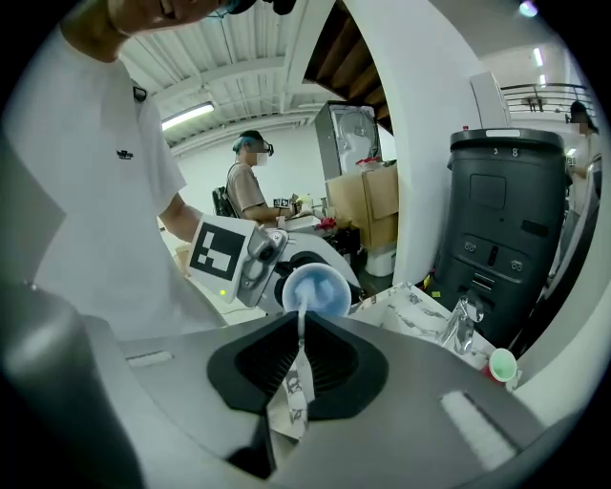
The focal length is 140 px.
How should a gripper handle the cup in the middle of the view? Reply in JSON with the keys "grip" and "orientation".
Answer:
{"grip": "gentle, so the sides are not crushed", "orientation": "upright, so nothing inside spills"}
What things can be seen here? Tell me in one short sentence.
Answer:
There are cups, a metal faucet, cardboard boxes, a large dark plastic container, a black-and-white marker and a few people.
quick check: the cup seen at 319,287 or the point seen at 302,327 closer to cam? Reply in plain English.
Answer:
The point seen at 302,327 is closer to the camera.
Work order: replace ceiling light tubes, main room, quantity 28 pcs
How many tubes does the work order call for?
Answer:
28 pcs
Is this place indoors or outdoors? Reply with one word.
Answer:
Indoors
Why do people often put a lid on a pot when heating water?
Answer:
To make it boil faster
